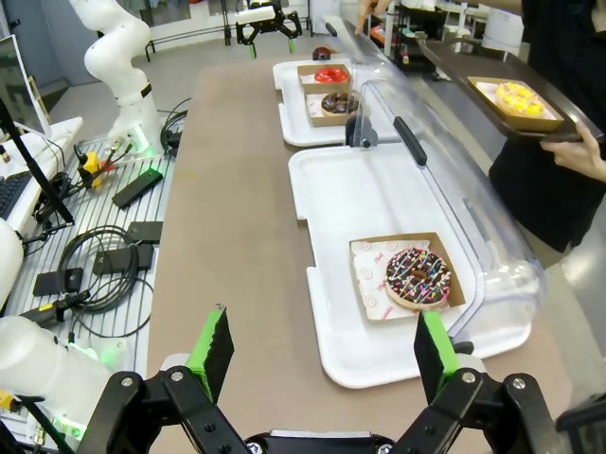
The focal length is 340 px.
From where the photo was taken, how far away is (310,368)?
1.365ft

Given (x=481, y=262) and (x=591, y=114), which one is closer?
(x=481, y=262)

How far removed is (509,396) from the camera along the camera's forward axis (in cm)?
8.2

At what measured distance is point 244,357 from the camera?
42.9 centimetres

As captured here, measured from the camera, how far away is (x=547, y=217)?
24.09 inches

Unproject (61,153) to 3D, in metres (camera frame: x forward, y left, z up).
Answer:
(0.948, 0.827, 0.277)

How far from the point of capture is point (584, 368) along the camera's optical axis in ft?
3.644

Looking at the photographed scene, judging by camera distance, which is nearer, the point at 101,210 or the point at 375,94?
the point at 375,94

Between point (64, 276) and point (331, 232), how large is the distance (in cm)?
61.8

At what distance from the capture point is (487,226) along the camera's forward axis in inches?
12.52

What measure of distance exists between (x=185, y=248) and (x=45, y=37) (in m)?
4.239

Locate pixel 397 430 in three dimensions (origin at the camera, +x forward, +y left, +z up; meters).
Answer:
(0.355, -0.111, -0.233)

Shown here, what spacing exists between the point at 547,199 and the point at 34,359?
3.055 feet

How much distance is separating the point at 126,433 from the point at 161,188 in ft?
2.885

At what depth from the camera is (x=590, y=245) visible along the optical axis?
153.1 cm

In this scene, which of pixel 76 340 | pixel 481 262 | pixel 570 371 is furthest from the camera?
pixel 570 371

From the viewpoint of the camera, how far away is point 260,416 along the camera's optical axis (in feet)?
1.236

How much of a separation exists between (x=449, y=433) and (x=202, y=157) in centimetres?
72.5

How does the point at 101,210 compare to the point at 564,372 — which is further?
the point at 101,210

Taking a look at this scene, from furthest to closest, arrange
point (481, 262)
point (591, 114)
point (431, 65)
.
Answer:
point (431, 65)
point (591, 114)
point (481, 262)

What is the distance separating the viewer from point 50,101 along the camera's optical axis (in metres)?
2.955

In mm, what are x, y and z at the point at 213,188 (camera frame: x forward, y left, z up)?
(644, 173, 89)

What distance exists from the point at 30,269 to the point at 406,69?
10.149 feet
